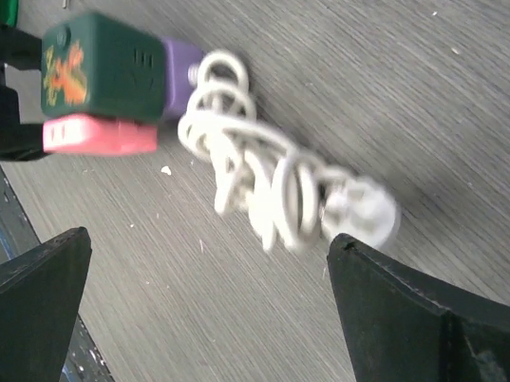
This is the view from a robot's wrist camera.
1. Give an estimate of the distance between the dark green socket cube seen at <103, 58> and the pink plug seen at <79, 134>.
Going straight from the dark green socket cube seen at <103, 58> to the pink plug seen at <79, 134> covers 4.7 centimetres.
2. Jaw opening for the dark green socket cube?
The dark green socket cube is approximately 7.5 centimetres in width.
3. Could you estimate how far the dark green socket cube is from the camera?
The estimated depth of the dark green socket cube from the camera is 23.1 centimetres.
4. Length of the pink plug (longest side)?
The estimate for the length of the pink plug is 7.2 centimetres.
